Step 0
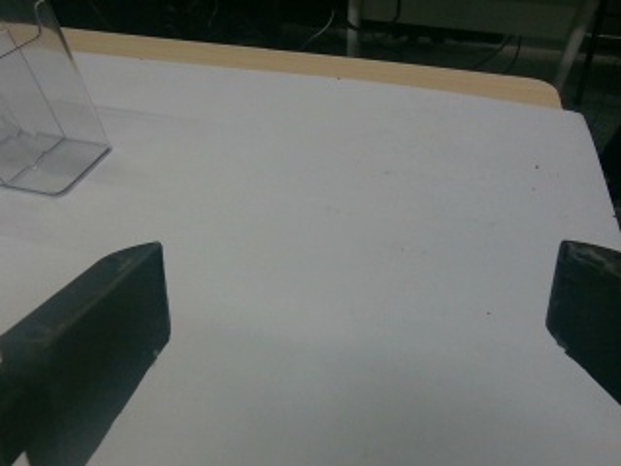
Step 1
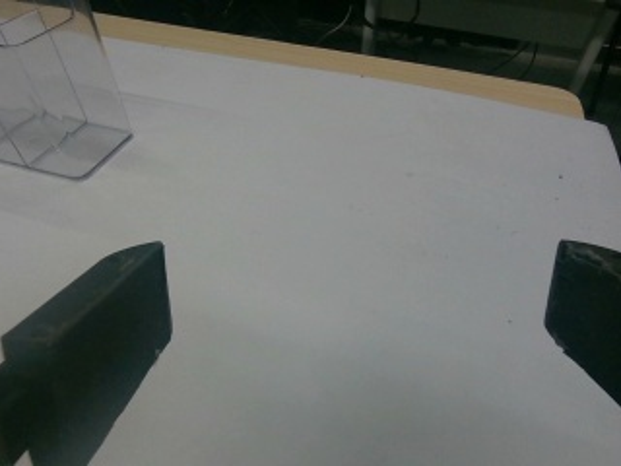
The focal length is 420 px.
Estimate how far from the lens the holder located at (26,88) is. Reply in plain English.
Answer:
The holder located at (26,88) lies at roughly 0.224m from the camera.
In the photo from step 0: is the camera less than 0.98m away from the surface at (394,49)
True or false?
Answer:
false
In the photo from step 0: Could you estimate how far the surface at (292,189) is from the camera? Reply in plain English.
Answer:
The surface at (292,189) sits 0.272m from the camera.
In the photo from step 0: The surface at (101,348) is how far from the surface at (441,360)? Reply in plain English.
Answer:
Straight-line distance, the surface at (441,360) to the surface at (101,348): 0.154m.
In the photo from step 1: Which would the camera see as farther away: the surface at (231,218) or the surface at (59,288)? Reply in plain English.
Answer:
Of the surface at (231,218) and the surface at (59,288), the more distant from the viewpoint is the surface at (231,218).
